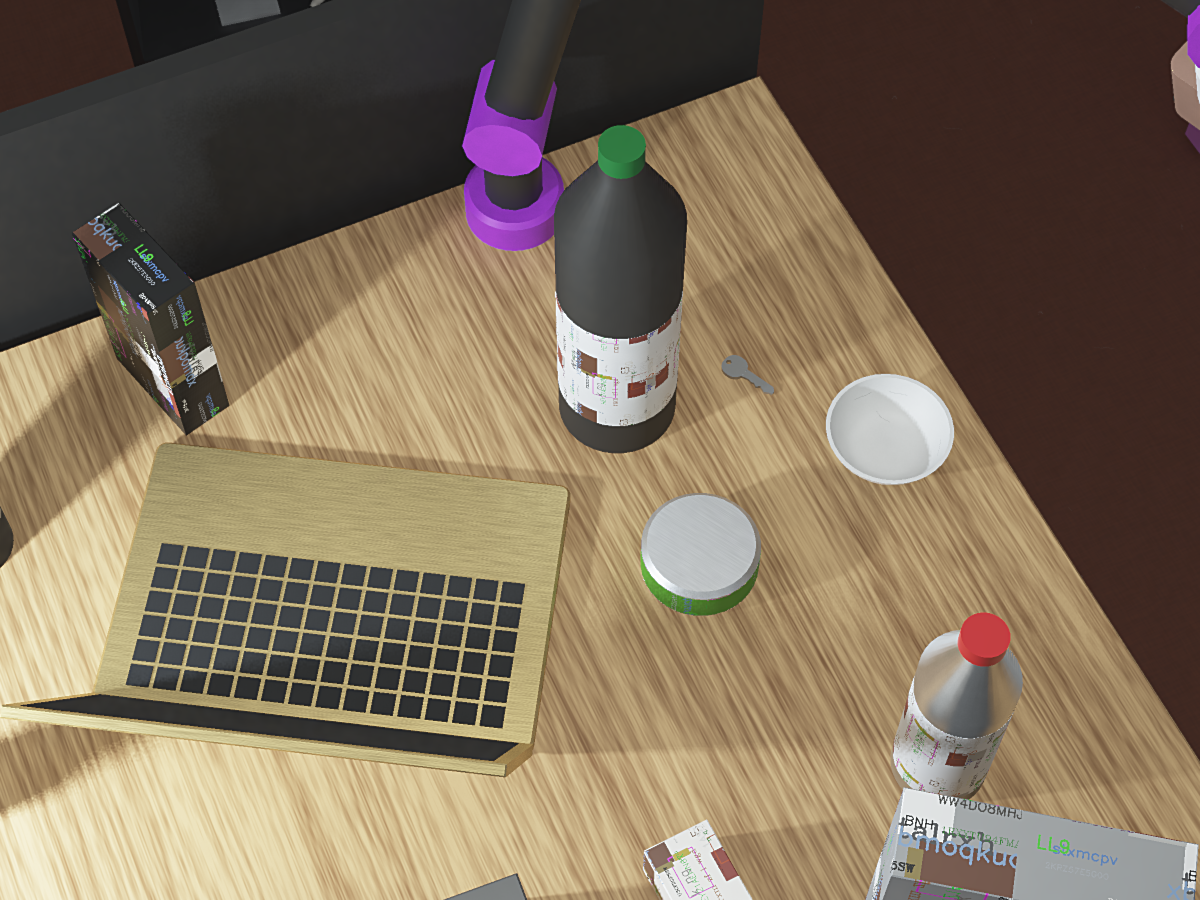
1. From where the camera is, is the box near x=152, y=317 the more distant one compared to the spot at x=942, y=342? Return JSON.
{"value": false}
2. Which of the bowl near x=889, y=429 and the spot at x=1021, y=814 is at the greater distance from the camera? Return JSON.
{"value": "bowl near x=889, y=429"}
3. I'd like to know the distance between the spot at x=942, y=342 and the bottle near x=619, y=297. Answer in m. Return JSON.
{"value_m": 1.36}
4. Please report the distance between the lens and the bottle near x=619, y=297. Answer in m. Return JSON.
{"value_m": 1.41}
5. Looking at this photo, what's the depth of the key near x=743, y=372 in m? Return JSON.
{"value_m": 1.62}
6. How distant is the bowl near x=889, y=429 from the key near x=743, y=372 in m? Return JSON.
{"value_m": 0.12}
